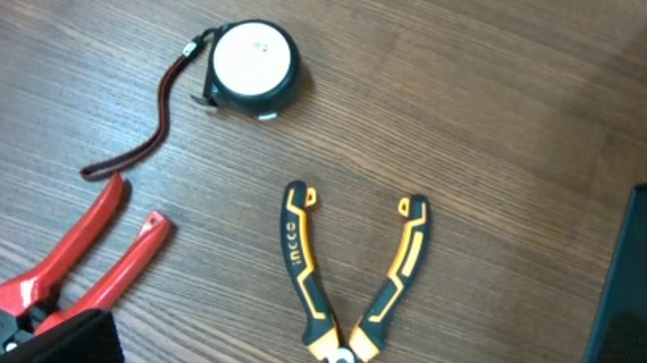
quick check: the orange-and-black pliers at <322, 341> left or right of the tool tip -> Left.
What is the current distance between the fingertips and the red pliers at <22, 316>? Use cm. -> ~26.5 cm.
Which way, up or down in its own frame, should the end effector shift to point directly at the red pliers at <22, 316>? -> Down.
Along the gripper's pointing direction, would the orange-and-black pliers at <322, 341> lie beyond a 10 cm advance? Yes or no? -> Yes.
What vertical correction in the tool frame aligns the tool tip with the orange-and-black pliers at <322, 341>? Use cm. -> Down 15.2 cm.
